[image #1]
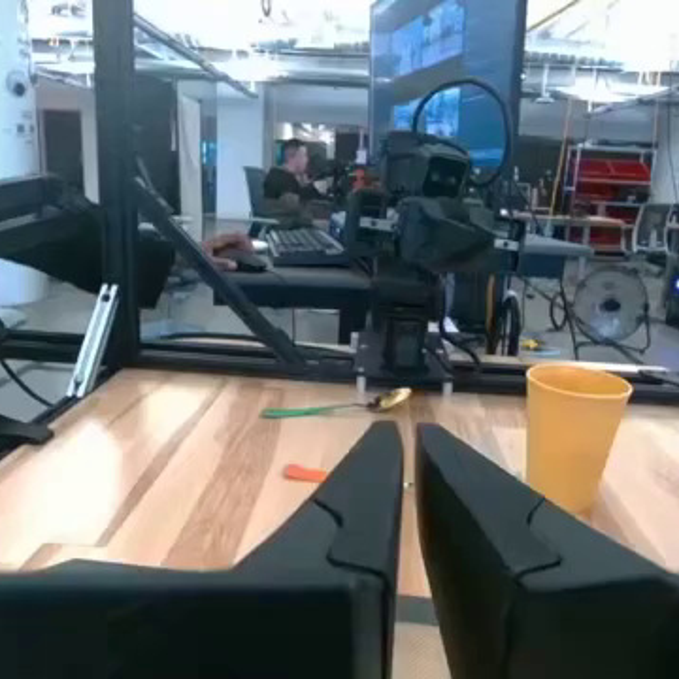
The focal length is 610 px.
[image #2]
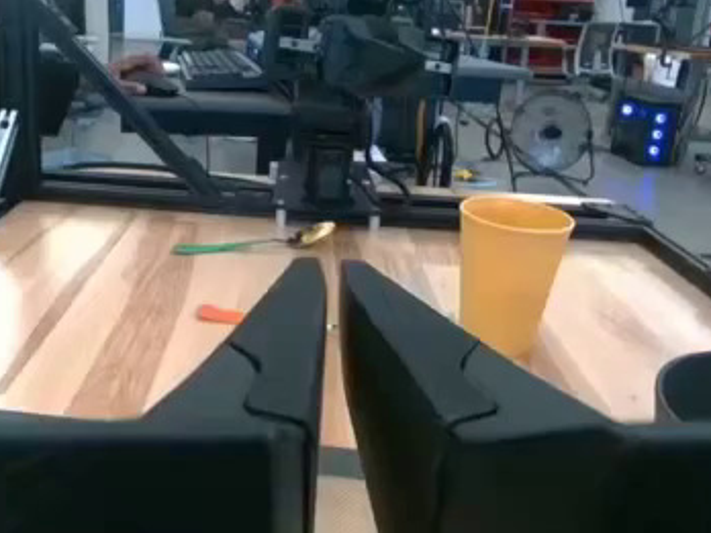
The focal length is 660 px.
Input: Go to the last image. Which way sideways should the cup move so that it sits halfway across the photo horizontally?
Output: left
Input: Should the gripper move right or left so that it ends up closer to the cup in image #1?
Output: right
